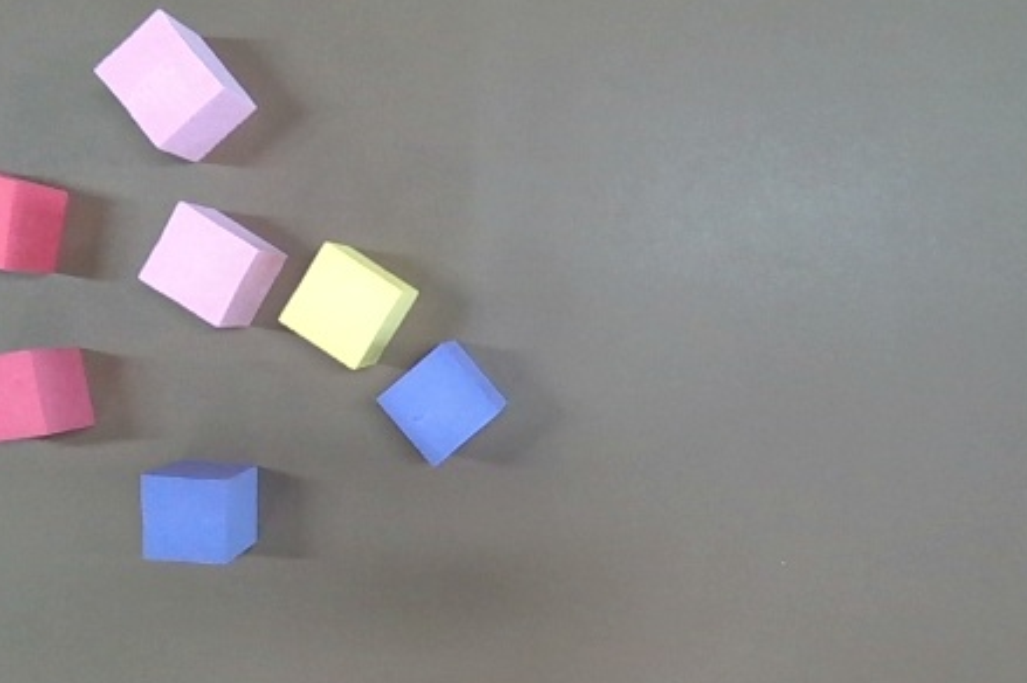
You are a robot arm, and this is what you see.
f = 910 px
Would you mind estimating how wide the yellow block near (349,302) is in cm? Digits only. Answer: 6.6
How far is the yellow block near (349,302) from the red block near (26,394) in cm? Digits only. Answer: 23.2
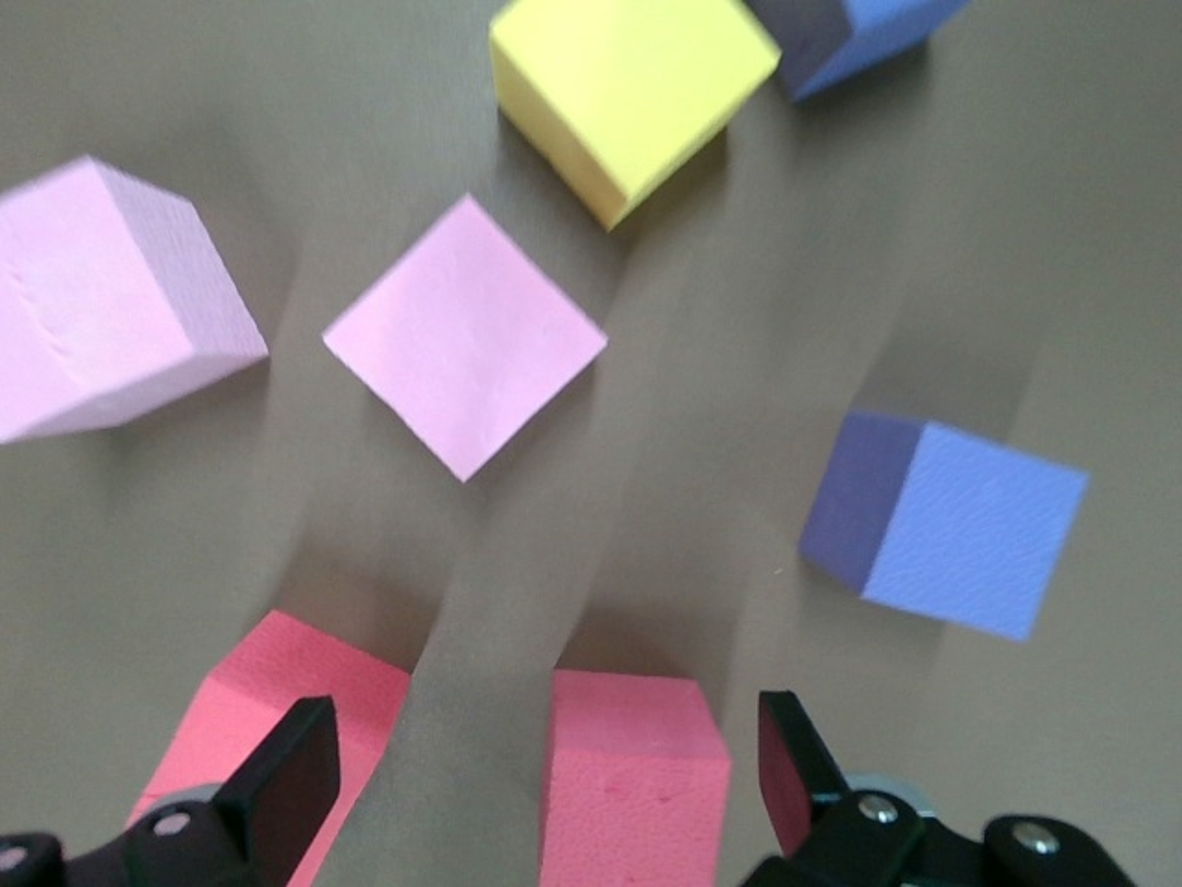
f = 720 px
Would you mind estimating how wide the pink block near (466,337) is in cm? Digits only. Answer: 5.9
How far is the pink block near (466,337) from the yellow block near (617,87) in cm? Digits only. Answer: 8.5
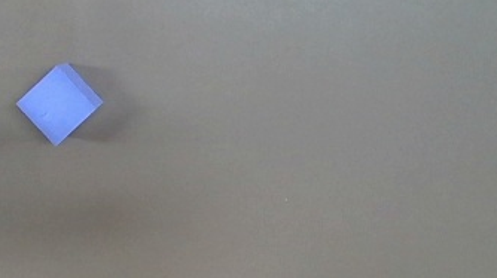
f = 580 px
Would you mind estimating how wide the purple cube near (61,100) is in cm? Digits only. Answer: 6.6
